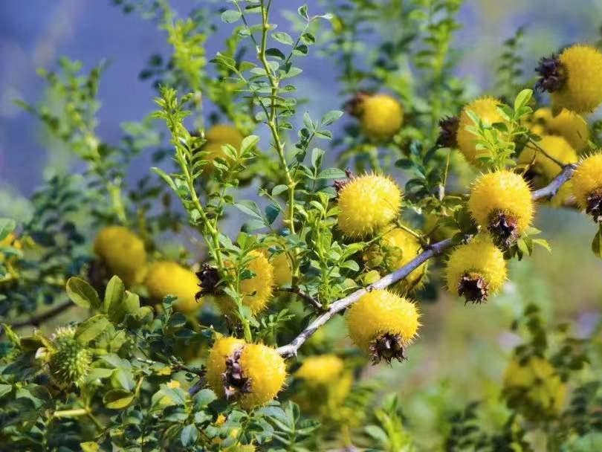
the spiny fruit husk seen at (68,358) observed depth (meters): 0.609
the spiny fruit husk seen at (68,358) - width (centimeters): 1.8
